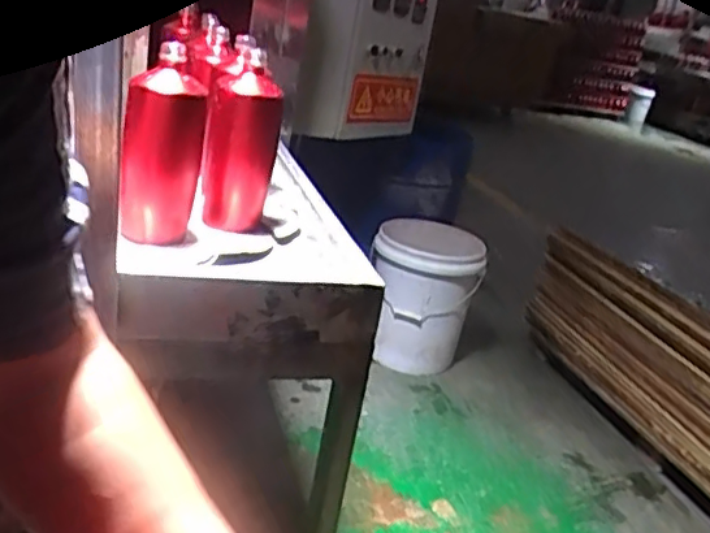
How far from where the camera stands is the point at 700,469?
1.604 meters

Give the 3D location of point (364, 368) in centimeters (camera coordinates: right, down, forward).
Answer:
(1.1, 11.5, 82.1)

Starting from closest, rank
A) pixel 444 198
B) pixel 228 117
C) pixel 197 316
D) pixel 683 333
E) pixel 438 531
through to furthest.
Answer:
pixel 197 316
pixel 228 117
pixel 438 531
pixel 683 333
pixel 444 198

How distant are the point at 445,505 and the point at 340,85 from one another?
1.062 metres

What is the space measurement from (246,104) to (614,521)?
125.5cm

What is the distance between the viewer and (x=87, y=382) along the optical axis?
1.276 feet

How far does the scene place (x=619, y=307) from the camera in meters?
1.844

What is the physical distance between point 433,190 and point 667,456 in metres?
1.089

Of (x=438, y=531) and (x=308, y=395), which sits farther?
(x=308, y=395)

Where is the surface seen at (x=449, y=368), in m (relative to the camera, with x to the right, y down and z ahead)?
(0.271, 0.294, 2.099)

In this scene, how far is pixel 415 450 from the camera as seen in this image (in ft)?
5.646

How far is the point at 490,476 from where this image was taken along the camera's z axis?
1667mm

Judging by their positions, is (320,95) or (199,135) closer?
(199,135)

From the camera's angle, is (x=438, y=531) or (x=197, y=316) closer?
(x=197, y=316)

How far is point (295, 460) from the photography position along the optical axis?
1648 mm

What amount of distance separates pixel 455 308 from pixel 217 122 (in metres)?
1.232

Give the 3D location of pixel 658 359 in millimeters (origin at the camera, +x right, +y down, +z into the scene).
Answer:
(723, 221, 1738)

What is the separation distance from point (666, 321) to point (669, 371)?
0.379ft

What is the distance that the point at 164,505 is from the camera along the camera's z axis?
0.390 metres

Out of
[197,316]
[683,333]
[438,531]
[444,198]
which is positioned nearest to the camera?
[197,316]

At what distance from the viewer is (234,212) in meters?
0.873

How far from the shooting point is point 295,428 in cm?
172.5
